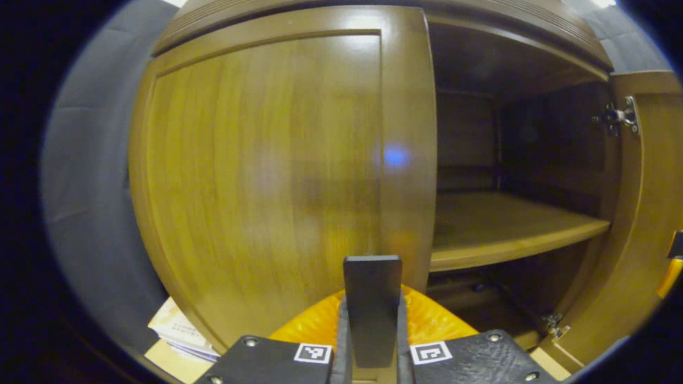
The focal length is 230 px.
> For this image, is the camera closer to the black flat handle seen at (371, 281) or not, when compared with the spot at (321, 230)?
Yep
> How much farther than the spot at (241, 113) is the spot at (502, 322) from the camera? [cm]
16.2 cm
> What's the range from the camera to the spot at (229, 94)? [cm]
13.1 cm
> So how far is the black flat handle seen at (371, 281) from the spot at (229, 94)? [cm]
16.3 cm
